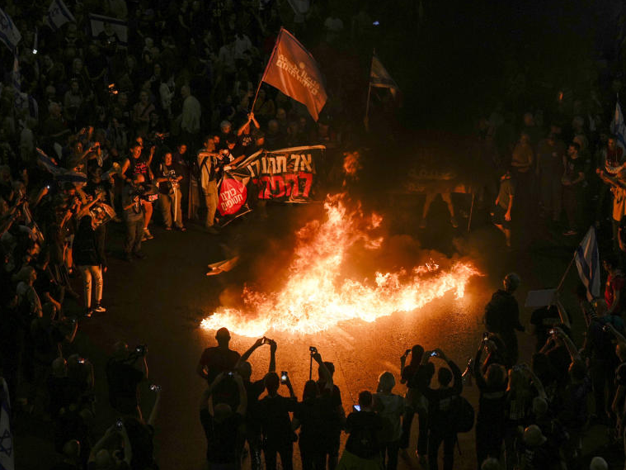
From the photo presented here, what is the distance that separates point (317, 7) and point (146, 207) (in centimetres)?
1082

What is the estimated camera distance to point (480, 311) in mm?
15002

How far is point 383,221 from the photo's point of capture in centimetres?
1704

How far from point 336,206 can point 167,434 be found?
7.21 meters

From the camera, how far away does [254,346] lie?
10099mm

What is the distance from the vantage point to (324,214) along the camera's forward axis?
17017 millimetres

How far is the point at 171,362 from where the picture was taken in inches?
516

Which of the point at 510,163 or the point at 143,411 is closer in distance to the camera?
the point at 143,411

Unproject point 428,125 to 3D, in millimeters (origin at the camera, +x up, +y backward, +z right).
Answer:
(3093, -23999, 3257)

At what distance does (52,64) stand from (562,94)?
11.6 meters

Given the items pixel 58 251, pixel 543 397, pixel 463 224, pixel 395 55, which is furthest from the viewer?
pixel 395 55

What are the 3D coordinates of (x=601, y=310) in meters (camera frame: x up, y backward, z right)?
(-0.96, -10.88, 3.71)

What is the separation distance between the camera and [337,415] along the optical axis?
363 inches

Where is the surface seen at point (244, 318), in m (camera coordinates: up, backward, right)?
(-1.38, -14.15, -1.14)

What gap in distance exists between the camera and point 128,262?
16322 mm

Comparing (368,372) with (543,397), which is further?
(368,372)

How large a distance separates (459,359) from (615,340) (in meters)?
3.05

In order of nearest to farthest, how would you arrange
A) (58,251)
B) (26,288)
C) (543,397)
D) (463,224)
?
(543,397), (26,288), (58,251), (463,224)

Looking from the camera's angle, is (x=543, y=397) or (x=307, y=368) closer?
(x=543, y=397)

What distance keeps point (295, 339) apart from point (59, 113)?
7.16m

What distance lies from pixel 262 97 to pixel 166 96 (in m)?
2.27

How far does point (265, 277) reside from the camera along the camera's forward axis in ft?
48.8

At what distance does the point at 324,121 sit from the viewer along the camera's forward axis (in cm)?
1983
